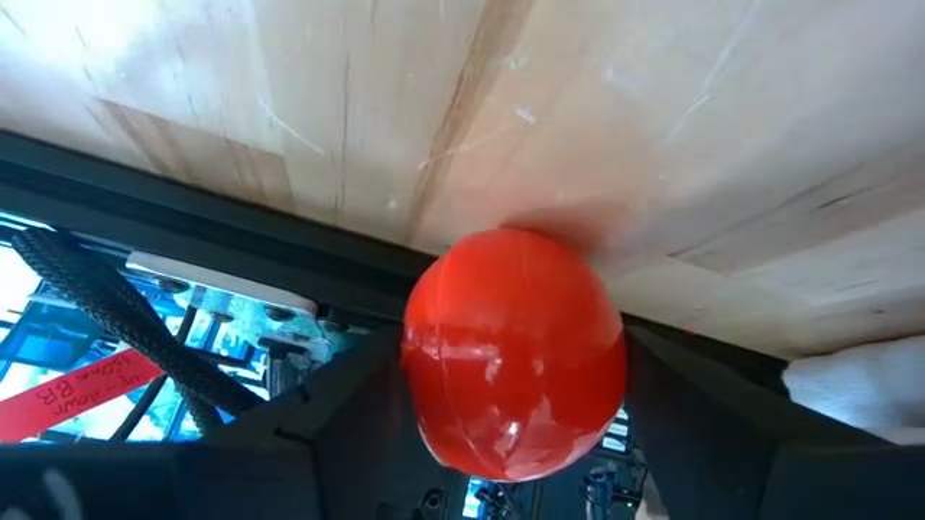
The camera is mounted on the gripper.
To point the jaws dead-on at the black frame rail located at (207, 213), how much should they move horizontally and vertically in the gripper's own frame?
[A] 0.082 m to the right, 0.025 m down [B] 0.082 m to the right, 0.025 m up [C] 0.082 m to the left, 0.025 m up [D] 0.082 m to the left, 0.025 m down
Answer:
[C]
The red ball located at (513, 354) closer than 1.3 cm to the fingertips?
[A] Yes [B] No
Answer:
[B]
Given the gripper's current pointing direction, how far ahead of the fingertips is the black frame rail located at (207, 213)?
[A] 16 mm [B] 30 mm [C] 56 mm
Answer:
[B]
